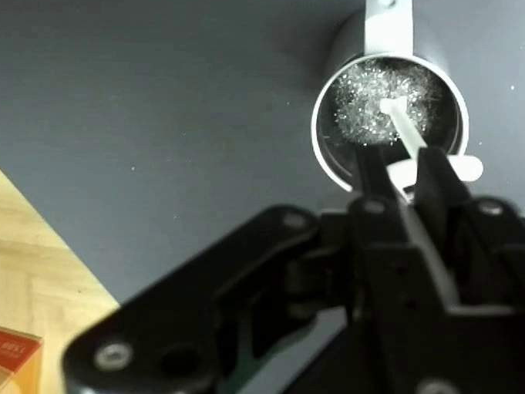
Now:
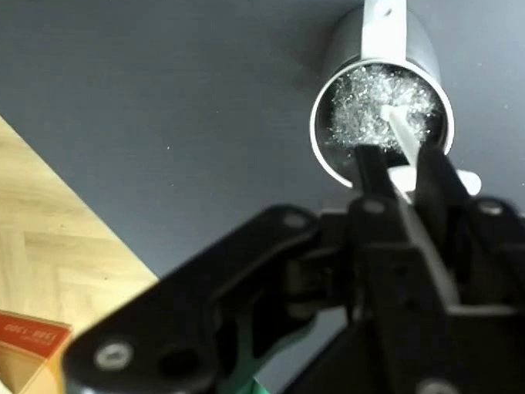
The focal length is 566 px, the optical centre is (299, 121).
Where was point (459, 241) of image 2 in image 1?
on the gripper
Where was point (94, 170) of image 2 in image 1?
[56, 187]
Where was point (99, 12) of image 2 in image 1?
[68, 26]
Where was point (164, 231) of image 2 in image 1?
[126, 254]
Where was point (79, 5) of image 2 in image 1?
[48, 18]
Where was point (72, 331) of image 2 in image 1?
[42, 344]
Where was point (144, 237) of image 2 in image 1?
[105, 259]
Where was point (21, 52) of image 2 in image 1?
out of view
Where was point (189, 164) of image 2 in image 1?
[154, 186]
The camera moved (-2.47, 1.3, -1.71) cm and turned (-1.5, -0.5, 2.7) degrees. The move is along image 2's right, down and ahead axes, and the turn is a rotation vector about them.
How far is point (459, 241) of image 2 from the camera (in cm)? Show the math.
Same point in image 1: it moves with the camera, so can't triangulate
Estimated depth: about 13.0 cm
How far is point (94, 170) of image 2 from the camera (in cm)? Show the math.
Same point in image 1: (56, 187)
Lens distortion: small
Without the rotation = (56, 187) rotated by (1.5, 0.5, -2.7) degrees = (66, 183)
Parallax in x = 66 - 94 = -28 px
Pixels from centre = 66 - 299 = -233 px
Depth = (focal length * move right - pixels from centre * move ahead) / parallax = (566 * (-2.47) - (-233) * (-1.71)) / (-28) = (-1398.02 - 398.43) / (-28) = -1796.45 / (-28) = 64.2 cm
